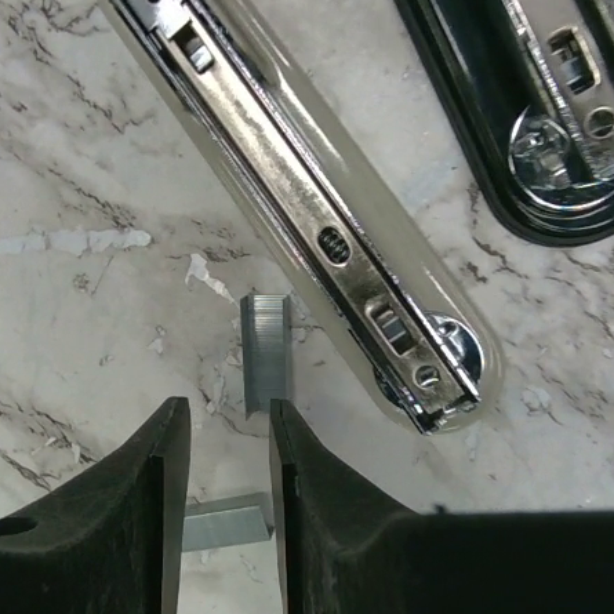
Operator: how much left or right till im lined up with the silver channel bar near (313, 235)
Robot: 0.019 m to the right
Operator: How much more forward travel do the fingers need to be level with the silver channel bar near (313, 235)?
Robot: 0.025 m
